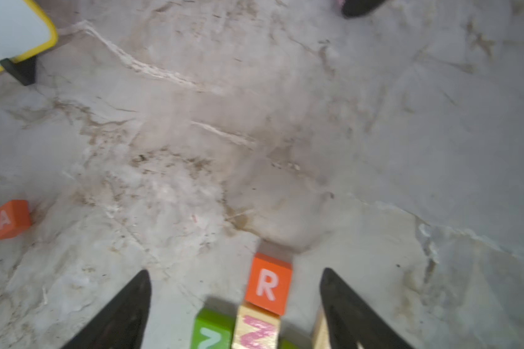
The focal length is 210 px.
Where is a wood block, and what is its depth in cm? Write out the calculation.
Location: (257, 323)
Edge pixels: (235, 324), (278, 332)
Span in pixels = sqrt((278 - 235)^2 + (332 - 324)^2) = 44 px
True span ≈ 3.1 cm
Distance = focal length * true span / span in pixels = 210 * 3.1 / 44 = 14.8 cm
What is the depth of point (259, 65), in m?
0.196
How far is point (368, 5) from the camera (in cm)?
16.8
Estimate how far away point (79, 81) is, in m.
0.247
